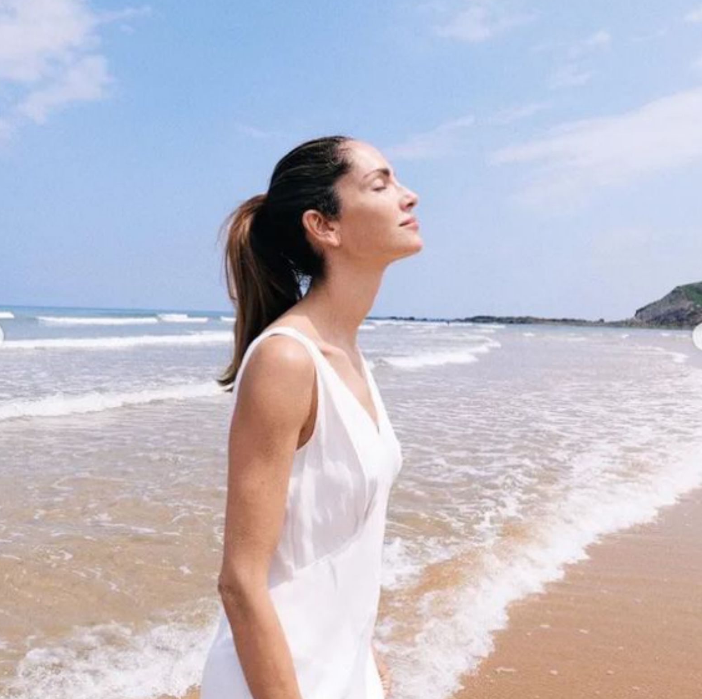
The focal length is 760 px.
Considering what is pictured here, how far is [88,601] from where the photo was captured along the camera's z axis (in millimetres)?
4545

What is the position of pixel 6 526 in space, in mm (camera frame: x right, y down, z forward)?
(-2731, 1403, 6014)

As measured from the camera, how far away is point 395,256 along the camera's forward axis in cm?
167

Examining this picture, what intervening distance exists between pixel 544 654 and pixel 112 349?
25406 millimetres

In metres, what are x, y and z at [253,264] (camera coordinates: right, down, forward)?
(-0.23, -0.20, 1.79)

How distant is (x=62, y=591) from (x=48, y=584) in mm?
173

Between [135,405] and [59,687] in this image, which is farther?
[135,405]

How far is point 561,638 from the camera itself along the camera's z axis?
4210mm

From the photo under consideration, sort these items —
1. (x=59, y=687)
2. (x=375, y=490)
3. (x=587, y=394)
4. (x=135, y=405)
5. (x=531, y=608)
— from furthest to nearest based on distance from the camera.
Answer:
(x=587, y=394)
(x=135, y=405)
(x=531, y=608)
(x=59, y=687)
(x=375, y=490)

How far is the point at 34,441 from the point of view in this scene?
9710 millimetres

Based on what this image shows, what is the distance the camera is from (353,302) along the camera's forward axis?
171 cm

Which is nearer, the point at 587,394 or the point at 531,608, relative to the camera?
the point at 531,608

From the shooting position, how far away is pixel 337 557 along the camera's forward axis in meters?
1.53

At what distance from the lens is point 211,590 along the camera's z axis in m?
4.76

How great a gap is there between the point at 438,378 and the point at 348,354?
59.3 feet

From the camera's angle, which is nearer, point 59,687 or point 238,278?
point 238,278

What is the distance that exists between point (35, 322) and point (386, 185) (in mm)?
57859

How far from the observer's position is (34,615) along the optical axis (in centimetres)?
435

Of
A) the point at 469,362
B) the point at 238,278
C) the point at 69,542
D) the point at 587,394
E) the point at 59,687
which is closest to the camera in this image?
the point at 238,278

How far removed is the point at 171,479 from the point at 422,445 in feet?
11.5

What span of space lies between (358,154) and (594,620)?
371cm

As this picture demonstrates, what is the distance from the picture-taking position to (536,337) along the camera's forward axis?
5881 cm

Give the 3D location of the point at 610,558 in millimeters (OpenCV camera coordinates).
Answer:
(1932, 1551, 5612)
